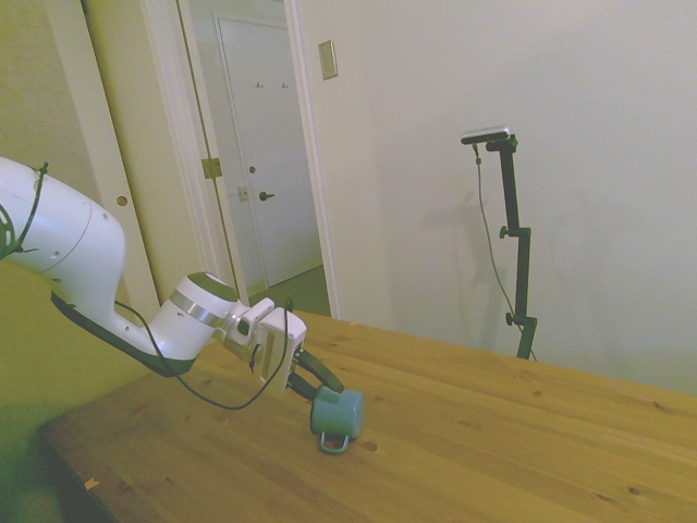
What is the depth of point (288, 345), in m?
0.716
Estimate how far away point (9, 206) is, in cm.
43.7
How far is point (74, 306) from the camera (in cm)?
54.7
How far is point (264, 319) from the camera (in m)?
0.712
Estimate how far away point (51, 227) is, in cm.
47.0
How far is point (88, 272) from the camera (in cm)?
52.2
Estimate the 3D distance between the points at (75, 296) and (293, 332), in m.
0.309
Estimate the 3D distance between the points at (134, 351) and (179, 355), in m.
0.069
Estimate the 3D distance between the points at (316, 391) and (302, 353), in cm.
9.1
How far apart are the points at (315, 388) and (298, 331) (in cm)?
13.4
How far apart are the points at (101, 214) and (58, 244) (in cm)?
6.6
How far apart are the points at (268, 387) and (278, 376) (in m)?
0.054
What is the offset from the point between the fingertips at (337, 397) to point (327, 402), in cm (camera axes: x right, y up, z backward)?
-1.8, -1.6, -2.0
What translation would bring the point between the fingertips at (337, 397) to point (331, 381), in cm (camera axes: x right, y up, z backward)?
-0.8, 3.3, 2.5
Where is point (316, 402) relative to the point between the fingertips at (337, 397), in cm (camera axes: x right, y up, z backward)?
-3.7, -1.7, -2.2
